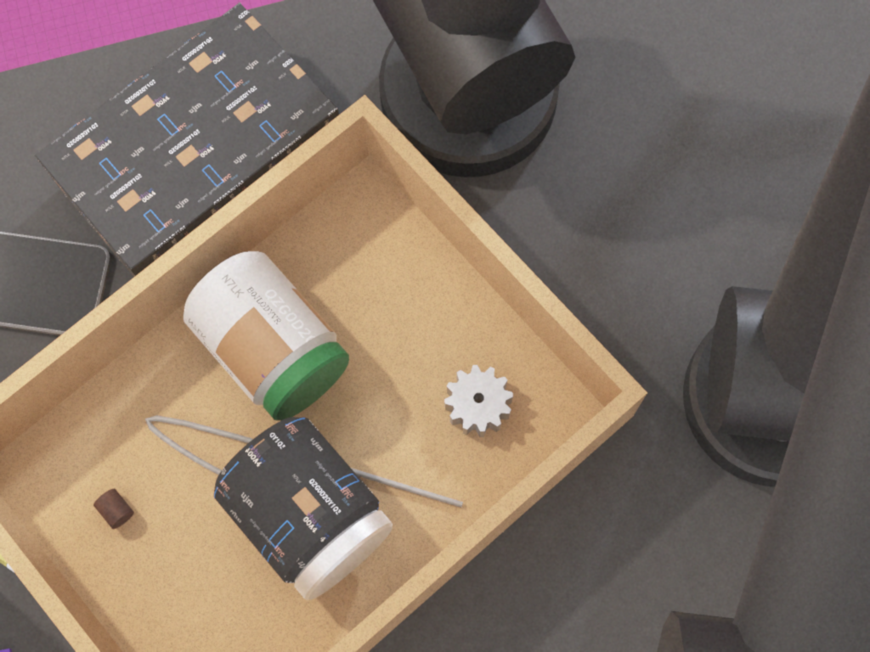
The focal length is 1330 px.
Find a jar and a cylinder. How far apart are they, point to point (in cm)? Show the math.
Jar: pixel (302, 506), depth ~ 87.4 cm
Cylinder: pixel (113, 508), depth ~ 94.5 cm
Offset in the image plane ~ 14.2 cm
Depth offset = 94.5 - 87.4 = 7.1 cm
Total distance = sqrt(offset in the image plane**2 + depth offset**2) = sqrt(14.2**2 + 7.1**2) = 15.9 cm
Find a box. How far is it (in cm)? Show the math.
Location: (186, 137)
Edges: (83, 217), (287, 55)
Size in pixels = sqrt((287 - 83)**2 + (217 - 55)**2) = 260 px
Real size ~ 19.4 cm
Depth = focal length * real size / size in pixels = 1330 * 19.4 / 260 = 99.2 cm
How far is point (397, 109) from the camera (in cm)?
101.6
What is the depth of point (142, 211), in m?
0.96
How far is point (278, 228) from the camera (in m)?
1.02
